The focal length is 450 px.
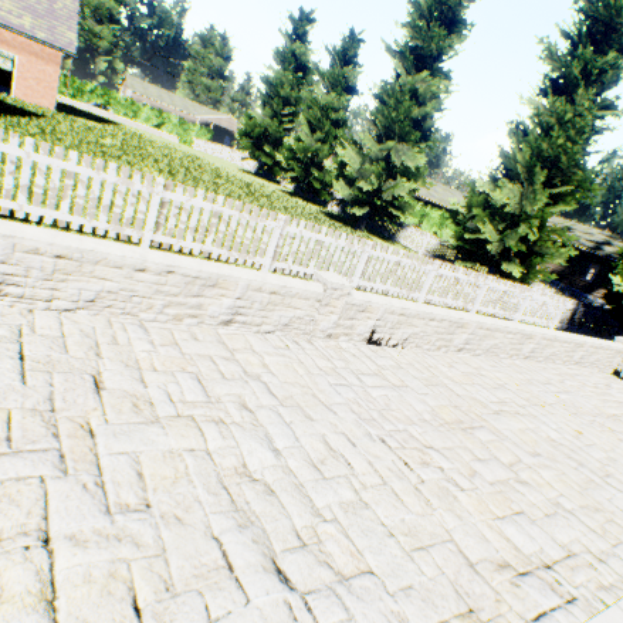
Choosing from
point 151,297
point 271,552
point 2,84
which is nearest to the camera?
point 271,552

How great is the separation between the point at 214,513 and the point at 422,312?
5.61 meters

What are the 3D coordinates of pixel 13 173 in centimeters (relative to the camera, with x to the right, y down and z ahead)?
(-449, -206, 732)

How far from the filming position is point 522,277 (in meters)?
17.7

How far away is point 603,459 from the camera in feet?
20.8

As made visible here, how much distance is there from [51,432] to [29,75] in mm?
30702

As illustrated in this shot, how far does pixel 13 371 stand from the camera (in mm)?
3886

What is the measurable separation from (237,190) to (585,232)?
115ft

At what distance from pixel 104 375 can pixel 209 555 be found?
7.04ft

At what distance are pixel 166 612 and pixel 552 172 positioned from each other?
61.0 feet

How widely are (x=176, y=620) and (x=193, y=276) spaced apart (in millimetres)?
3957

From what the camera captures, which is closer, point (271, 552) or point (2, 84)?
point (271, 552)

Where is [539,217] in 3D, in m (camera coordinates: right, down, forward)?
(8.51, -3.45, 16.57)

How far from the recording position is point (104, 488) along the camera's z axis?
3.01 m

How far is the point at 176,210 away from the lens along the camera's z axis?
8641 mm

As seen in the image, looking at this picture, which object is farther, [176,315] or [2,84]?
[2,84]

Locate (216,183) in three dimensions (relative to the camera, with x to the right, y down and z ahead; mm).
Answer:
(-4454, -6031, 22400)

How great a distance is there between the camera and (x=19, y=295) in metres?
4.86

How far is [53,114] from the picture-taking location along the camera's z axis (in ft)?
85.2

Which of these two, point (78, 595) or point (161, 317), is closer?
point (78, 595)

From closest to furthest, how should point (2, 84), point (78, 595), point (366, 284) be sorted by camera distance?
point (78, 595) → point (366, 284) → point (2, 84)

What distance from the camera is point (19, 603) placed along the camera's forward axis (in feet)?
7.20

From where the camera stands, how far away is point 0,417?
10.9 feet
